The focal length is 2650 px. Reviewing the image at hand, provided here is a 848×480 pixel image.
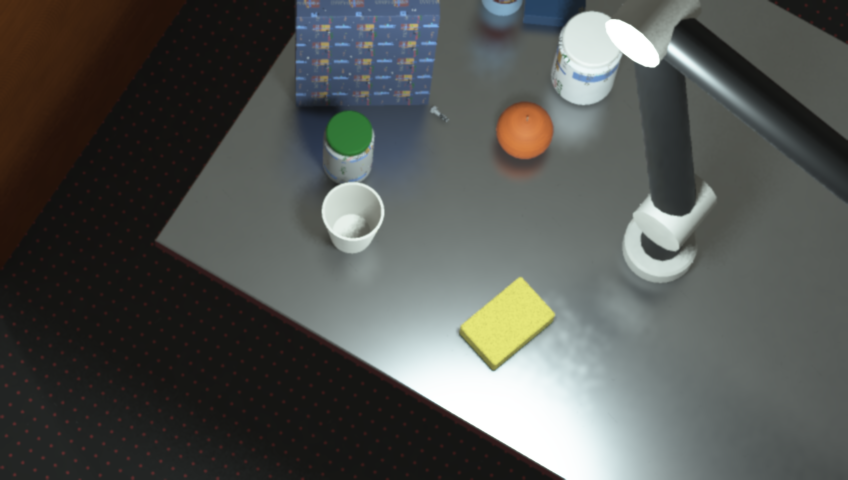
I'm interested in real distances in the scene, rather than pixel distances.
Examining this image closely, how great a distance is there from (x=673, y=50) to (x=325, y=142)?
666mm

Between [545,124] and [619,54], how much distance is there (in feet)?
0.457

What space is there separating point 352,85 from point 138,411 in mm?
908

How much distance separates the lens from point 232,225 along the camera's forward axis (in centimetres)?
364.1

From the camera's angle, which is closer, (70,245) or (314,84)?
(314,84)

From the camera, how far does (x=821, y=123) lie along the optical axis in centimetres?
307.9

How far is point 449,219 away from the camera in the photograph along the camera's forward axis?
3.659m

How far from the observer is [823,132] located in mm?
3072

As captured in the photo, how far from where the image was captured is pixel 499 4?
372.9 centimetres

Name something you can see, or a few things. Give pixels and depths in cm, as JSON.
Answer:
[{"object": "sponge", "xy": [506, 324], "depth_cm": 357.7}]

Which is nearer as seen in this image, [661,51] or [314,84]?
[661,51]

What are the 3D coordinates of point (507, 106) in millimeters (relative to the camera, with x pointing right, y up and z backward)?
(117, 187, -3718)

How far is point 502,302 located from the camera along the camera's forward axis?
3587 millimetres

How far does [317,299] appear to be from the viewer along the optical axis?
142.20 inches

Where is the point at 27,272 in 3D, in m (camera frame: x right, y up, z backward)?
(-0.654, -0.054, -4.376)

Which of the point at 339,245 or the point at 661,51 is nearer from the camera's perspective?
the point at 661,51

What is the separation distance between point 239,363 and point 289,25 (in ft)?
1.995

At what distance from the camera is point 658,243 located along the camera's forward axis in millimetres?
3520
